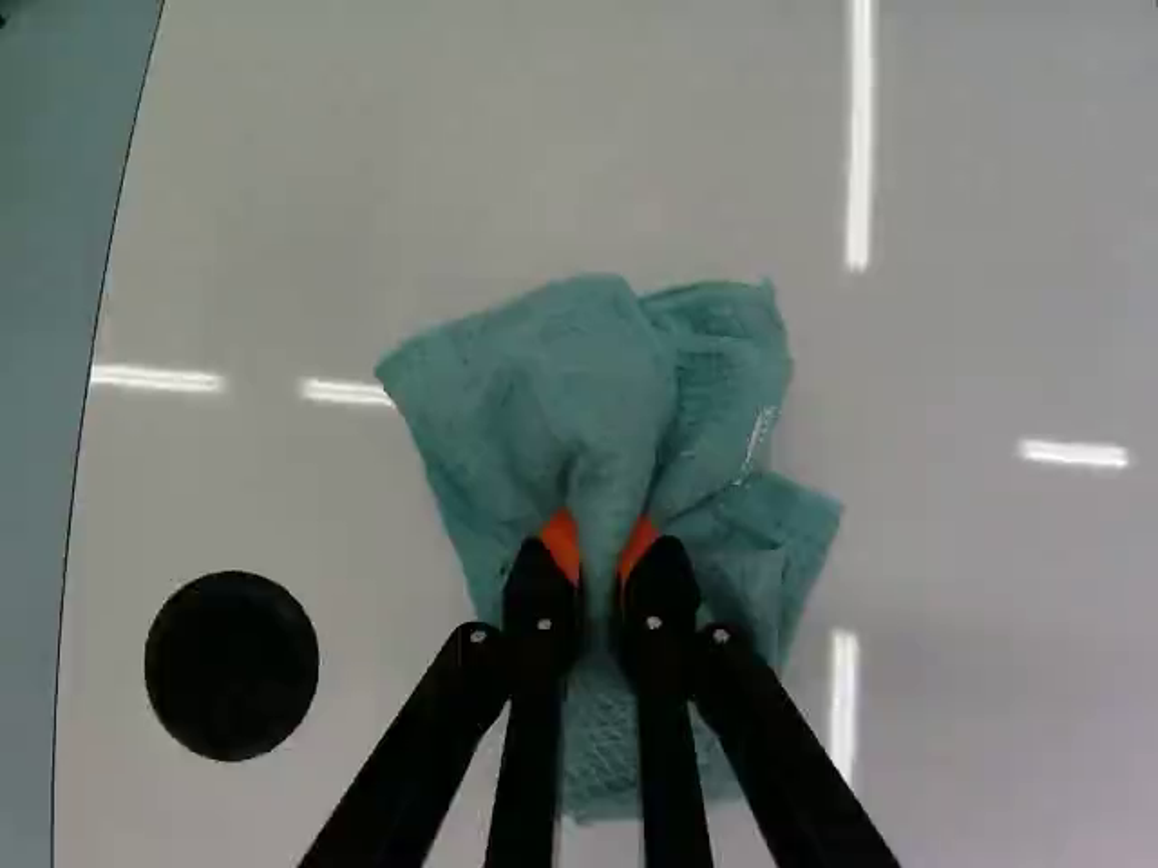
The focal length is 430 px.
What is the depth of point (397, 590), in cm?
20.7
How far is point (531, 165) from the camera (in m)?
0.223
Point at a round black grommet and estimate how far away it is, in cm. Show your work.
Location: (230, 650)
Edges: (231, 572), (231, 760)
Size in pixels = 760 - 572 = 188 px
Actual size ≈ 9.0 cm
Distance = focal length × actual size / size in pixels = 430 × 9.0 / 188 = 20.6 cm
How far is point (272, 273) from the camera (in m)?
0.221
